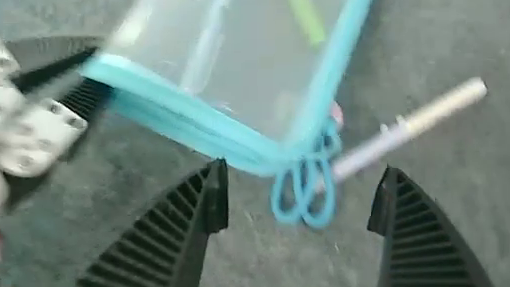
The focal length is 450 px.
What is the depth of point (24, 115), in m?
0.192
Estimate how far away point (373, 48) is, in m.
0.323
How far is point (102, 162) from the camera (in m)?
0.305
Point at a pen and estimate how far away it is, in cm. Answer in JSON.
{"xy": [419, 119], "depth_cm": 31.4}
